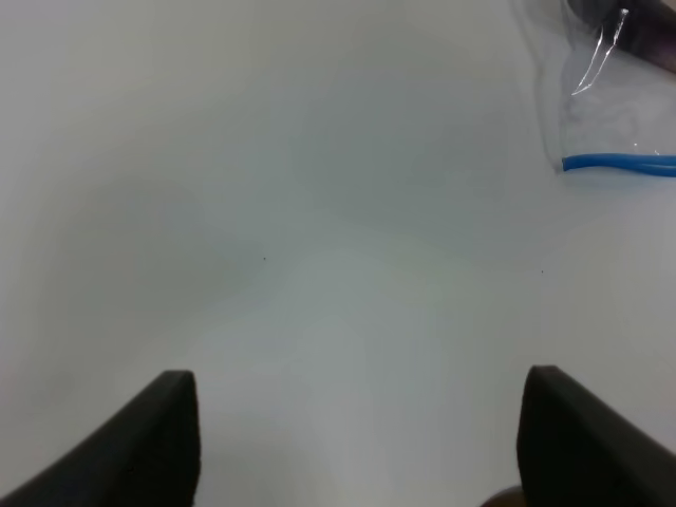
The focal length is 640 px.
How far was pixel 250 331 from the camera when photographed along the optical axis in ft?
1.312

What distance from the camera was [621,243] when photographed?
44.6 centimetres

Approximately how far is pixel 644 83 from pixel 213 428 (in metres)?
0.437

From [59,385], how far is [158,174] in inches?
6.05

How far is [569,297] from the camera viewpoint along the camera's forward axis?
1.380 feet

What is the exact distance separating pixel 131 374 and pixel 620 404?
0.287 m

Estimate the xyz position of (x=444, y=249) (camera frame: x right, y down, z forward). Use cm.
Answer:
(7.4, 0.0, 44.2)

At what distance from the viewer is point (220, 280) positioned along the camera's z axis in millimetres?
414

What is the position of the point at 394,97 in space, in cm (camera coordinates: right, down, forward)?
(4.5, -11.9, 50.2)

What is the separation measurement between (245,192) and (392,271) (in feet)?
0.379

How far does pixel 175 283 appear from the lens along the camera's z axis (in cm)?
41.0

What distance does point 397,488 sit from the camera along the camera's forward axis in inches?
13.85

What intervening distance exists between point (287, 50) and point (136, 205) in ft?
0.604

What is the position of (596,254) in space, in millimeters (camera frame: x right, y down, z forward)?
(177, 3, 441)

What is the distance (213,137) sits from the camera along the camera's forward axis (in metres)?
0.467

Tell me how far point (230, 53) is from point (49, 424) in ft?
1.008

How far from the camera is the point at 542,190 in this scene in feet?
1.550

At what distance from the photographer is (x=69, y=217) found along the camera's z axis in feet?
1.413
